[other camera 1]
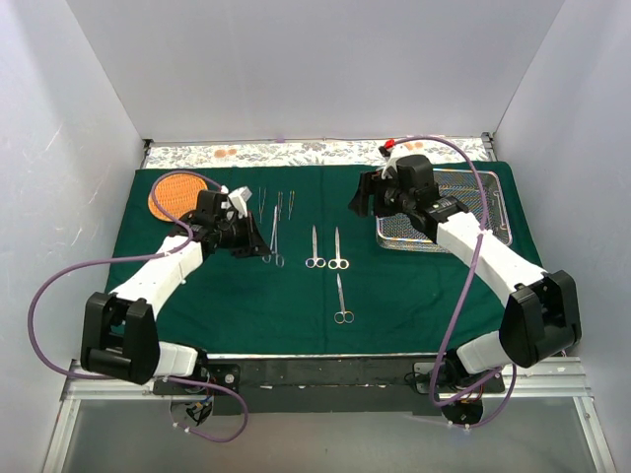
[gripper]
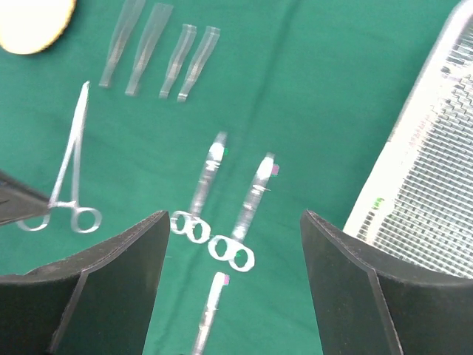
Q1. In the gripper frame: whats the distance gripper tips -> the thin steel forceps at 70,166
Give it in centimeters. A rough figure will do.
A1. That's about 38 cm.

